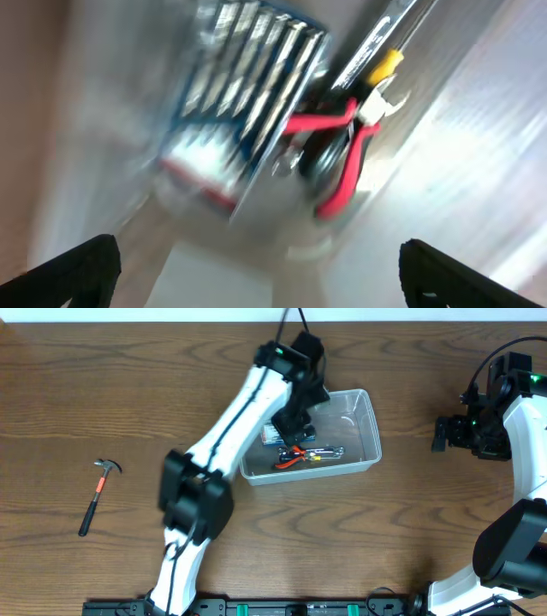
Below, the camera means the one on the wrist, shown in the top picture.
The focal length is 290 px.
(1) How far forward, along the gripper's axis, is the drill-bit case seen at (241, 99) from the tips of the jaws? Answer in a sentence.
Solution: For the fingertips to be even with the drill-bit case seen at (241, 99), the arm must advance 0.125 meters.
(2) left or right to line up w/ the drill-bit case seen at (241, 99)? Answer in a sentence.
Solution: In this image, the drill-bit case seen at (241, 99) sits on the gripper's left.
